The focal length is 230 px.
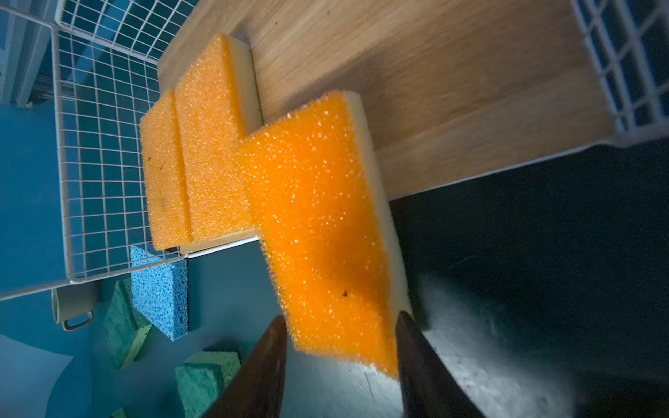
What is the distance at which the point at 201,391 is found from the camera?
0.626ft

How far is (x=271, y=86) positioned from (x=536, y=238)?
0.512 ft

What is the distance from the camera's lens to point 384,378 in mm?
124

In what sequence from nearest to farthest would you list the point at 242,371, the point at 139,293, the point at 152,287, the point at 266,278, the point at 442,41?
the point at 242,371, the point at 442,41, the point at 266,278, the point at 152,287, the point at 139,293

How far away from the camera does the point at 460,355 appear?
4.08 inches

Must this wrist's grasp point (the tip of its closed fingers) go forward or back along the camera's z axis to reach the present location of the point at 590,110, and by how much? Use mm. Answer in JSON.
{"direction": "back", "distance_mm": 20}

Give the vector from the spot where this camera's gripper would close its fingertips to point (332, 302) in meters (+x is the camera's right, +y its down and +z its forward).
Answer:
(-0.001, -0.010, 0.004)

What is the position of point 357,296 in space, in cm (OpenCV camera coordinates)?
(0.9, 3.6, 9.4)

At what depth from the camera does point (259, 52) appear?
0.520 ft

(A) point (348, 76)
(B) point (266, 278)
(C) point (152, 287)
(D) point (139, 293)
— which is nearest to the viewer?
(A) point (348, 76)

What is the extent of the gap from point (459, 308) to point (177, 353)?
30.3 centimetres

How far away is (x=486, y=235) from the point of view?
97 millimetres

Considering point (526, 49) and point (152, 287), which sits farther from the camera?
point (152, 287)

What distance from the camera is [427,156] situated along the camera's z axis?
0.329 ft

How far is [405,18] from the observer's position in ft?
0.343

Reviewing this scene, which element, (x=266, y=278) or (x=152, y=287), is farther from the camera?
(x=152, y=287)

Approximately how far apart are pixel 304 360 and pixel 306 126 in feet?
0.464

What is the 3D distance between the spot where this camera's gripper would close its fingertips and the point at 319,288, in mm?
17

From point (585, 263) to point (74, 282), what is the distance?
0.958ft

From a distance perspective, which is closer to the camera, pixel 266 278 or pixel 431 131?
pixel 431 131

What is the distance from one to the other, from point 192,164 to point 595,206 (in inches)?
8.22

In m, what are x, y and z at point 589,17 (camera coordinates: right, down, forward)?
(0.082, -0.054, 0.075)

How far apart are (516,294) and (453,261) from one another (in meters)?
0.024

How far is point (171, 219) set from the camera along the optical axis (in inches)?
7.26

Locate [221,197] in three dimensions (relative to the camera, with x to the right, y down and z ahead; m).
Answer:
(-0.070, -0.001, 0.146)

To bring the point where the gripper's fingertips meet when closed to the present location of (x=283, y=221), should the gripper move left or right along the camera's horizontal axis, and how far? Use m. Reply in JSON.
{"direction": "left", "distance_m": 0.024}

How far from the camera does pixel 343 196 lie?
94mm
